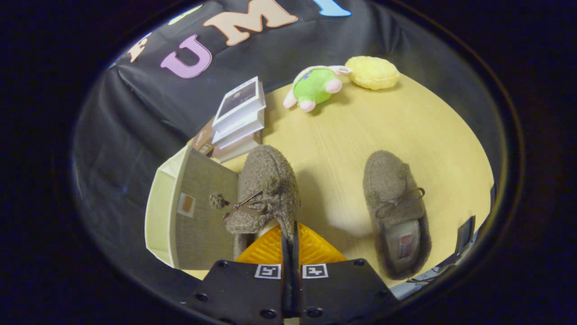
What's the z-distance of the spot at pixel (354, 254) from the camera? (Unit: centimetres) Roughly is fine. Depth: 19 centimetres.
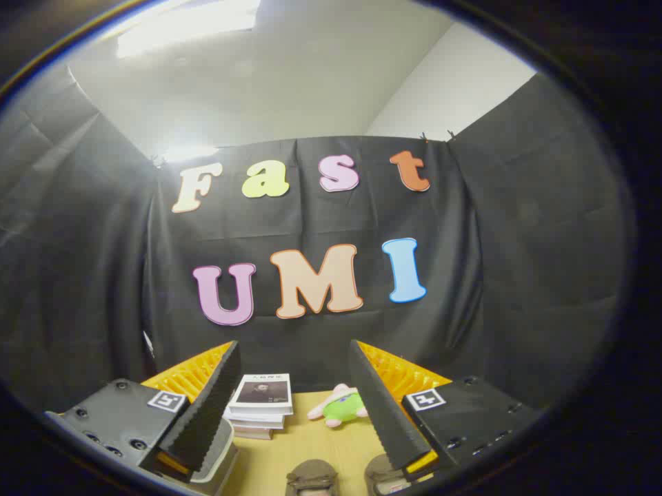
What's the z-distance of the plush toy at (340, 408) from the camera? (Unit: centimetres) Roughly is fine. Depth: 44 centimetres.
